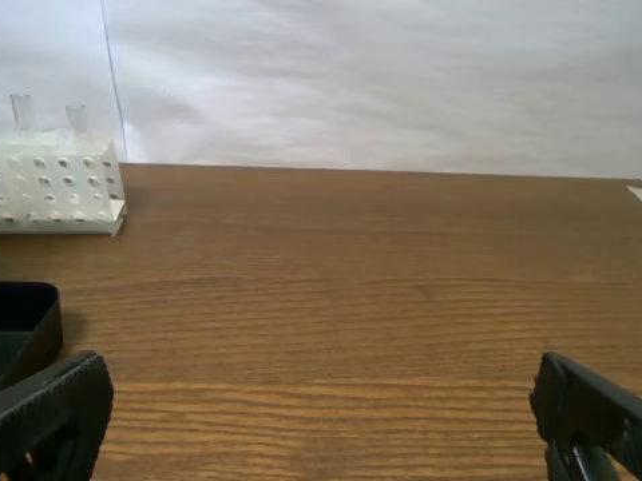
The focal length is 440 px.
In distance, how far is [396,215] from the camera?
524 mm

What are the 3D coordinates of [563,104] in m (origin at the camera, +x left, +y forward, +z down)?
(-0.337, 0.602, -0.188)

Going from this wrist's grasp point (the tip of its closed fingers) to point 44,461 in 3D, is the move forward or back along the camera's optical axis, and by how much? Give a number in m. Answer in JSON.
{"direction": "back", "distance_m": 0.017}

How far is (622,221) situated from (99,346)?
0.605 m

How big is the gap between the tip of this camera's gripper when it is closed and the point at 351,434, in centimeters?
20.1

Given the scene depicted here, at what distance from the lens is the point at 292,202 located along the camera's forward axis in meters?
0.537

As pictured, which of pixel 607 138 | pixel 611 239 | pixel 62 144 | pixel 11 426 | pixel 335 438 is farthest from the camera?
pixel 607 138

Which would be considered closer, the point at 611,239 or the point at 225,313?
the point at 225,313

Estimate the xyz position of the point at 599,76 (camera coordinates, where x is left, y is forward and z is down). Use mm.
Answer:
(-375, 582, -220)

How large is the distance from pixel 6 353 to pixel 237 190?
0.311 metres

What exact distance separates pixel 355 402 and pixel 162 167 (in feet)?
1.448

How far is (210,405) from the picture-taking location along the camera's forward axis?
28.6 cm

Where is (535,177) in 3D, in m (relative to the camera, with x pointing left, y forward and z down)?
(-0.325, 0.658, -0.096)

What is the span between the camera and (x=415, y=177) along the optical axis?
0.629 m

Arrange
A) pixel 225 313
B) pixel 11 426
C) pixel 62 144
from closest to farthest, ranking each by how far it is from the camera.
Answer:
pixel 11 426, pixel 225 313, pixel 62 144

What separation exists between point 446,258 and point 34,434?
421mm

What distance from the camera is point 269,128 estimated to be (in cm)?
59.7

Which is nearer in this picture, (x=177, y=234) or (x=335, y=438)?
(x=335, y=438)

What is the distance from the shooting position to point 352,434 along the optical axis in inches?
10.82

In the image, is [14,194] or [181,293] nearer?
[181,293]

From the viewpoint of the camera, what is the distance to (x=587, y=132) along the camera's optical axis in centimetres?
62.7

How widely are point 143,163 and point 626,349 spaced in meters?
0.594

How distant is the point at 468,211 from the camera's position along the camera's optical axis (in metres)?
0.546

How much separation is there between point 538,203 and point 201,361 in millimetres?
478

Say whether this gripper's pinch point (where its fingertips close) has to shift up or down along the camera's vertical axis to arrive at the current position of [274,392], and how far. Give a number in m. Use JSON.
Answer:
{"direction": "down", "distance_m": 0.074}

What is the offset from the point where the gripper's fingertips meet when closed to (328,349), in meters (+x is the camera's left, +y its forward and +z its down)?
(-0.005, 0.239, 0.054)

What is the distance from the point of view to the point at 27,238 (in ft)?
1.432
